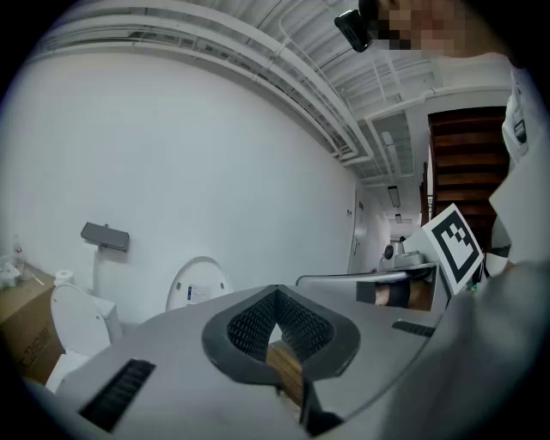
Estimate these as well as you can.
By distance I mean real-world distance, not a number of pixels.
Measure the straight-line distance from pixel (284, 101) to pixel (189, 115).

100.3 cm.

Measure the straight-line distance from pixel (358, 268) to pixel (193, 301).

273.7 cm.

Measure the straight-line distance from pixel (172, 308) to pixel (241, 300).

81.8 cm.

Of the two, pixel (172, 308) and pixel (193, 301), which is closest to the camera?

Pixel (172, 308).

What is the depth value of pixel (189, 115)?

65.4 cm.

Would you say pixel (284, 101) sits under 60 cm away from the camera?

Nope.

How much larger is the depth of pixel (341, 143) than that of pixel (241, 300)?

145.7 cm.

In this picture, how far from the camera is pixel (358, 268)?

225.5 cm.

